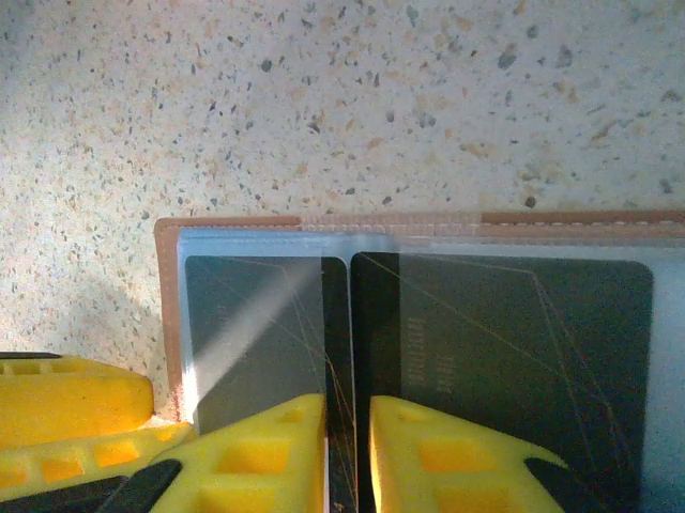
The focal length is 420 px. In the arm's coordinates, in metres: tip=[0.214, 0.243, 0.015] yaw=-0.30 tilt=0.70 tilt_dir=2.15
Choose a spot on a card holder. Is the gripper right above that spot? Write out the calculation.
Card holder: at (428, 219)
Going straight down, the gripper lands at: (354, 413)
Offset right in the image ≈ 0.015 m
Offset up in the image ≈ 0.042 m
Image right, in the arm's axes = (cos(yaw), sin(yaw)) = (cos(-0.30), sin(-0.30)) = (0.955, -0.296)
Image up, in the arm's axes = (-sin(yaw), cos(yaw)) = (0.296, 0.955)
Move = offset right × image right + offset up × image up = 0.015 × (0.955, -0.296) + 0.042 × (0.296, 0.955) = (0.027, 0.036) m
New position = tip + move = (0.214, 0.243) + (0.027, 0.036) = (0.241, 0.279) m
Length of the move = √(0.027² + 0.036²) = 0.045 m
Lined up (within 0.02 m)? 0.045 ≥ 0.02, so no
